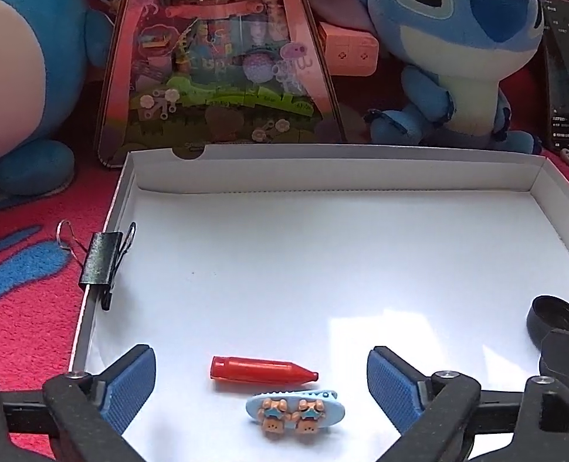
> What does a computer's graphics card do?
It processes and produces the images that are shown on the screen.
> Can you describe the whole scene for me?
A shallow white box sits on a red and blue fabric surface, with a red pointed object and a light blue bear-decorated clip inside it between two gripper fingers. A black binder clip is attached to the box's left edge. Behind the box are blue plush toys and a tablet-like panel showing a colourful cartoon picture.
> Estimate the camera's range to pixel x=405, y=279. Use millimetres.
Approximately 236 mm
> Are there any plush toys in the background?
Yes, blue ones.
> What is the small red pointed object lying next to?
It is next to a light blue hair clip decorated with two little bears.
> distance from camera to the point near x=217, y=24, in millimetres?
Approximately 260 mm
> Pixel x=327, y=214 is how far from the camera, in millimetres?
Approximately 271 mm
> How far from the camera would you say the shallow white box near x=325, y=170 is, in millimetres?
Approximately 280 mm
